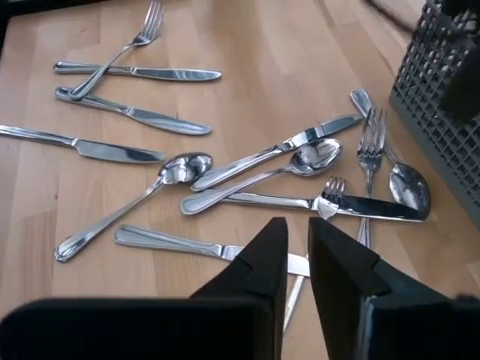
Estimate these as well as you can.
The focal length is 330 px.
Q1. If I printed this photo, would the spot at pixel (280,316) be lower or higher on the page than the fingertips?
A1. In the photo, the spot at pixel (280,316) appears lower than the fingertips.

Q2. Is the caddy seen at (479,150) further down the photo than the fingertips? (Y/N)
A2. N.

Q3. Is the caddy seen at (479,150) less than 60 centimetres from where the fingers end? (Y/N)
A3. Y

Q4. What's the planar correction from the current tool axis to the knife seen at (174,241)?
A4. The gripper should go 0.102 metres left and 0.112 metres down.

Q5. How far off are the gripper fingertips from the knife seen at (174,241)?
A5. About 0.232 metres straight-line.

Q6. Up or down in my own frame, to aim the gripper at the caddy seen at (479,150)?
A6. In gripper coordinates, the vertical direction toward the caddy seen at (479,150) is down.

